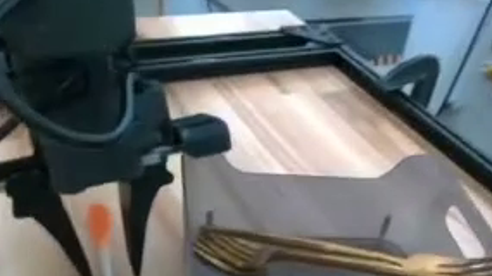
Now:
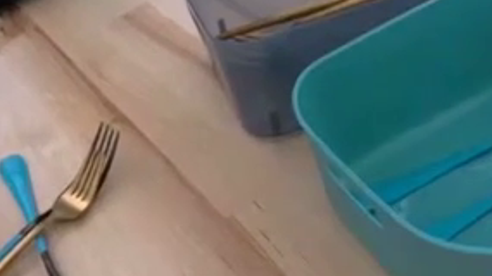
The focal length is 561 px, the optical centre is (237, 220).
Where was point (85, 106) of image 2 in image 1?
[49, 247]
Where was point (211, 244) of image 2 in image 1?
out of view
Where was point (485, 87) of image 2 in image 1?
out of view
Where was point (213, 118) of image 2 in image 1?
out of view
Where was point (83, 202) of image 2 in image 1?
out of view
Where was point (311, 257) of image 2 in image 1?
out of view
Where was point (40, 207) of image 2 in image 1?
out of view
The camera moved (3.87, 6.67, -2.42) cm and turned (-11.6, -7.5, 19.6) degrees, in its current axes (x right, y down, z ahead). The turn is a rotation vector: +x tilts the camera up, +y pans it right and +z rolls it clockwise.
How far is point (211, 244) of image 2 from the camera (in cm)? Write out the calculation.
Match in image 1: out of view, so can't triangulate
Estimated depth: about 34.1 cm
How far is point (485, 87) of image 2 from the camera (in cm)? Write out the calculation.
Match in image 1: out of view, so can't triangulate
Estimated depth: about 36.6 cm
